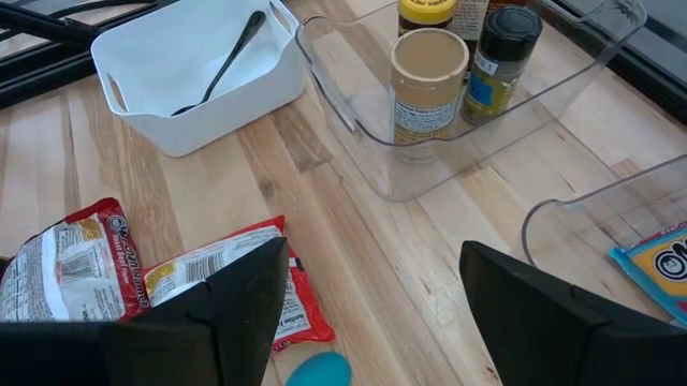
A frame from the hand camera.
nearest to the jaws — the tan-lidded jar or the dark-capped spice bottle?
The tan-lidded jar
